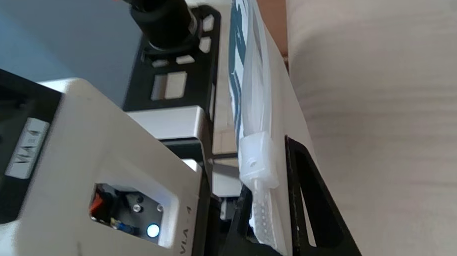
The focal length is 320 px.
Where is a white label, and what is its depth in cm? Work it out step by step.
Location: (32, 138)
Opposite edges: (16, 177), (37, 120)
Apparent size = sqrt((37 - 16)^2 + (177 - 120)^2) = 61 px
Real size ≈ 4.0 cm
Distance = focal length * real size / apparent size = 320 * 4.0 / 61 = 21.0 cm
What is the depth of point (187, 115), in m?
0.487
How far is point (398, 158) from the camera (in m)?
0.206
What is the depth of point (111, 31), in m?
0.993
